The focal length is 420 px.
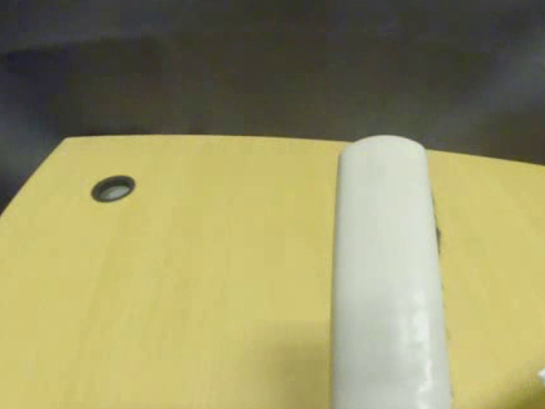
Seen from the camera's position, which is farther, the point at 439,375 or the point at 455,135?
the point at 455,135

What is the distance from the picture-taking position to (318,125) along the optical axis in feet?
2.13

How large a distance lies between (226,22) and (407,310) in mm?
551

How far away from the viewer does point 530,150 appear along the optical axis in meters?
0.63

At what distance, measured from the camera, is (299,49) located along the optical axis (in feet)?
1.85

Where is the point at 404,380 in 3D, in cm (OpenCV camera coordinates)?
(3.6, 5.8, 10.4)

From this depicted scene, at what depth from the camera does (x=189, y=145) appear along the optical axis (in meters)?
0.65

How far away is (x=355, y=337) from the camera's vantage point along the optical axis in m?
0.12

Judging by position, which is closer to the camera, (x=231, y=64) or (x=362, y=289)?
(x=362, y=289)

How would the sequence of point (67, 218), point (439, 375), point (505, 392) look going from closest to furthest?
point (439, 375), point (505, 392), point (67, 218)

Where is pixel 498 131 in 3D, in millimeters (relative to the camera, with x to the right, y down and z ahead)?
(376, -155, 618)

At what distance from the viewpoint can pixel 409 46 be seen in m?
0.55

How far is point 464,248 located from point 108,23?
63.0cm

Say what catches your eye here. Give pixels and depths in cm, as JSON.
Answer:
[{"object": "small broom", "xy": [387, 299], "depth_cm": 12.0}, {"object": "wooden desktop", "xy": [118, 363], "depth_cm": 31.7}]

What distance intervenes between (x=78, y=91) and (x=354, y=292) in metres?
0.66

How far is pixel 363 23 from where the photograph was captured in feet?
1.74

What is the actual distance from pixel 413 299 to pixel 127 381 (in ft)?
0.93

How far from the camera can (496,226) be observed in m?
0.49
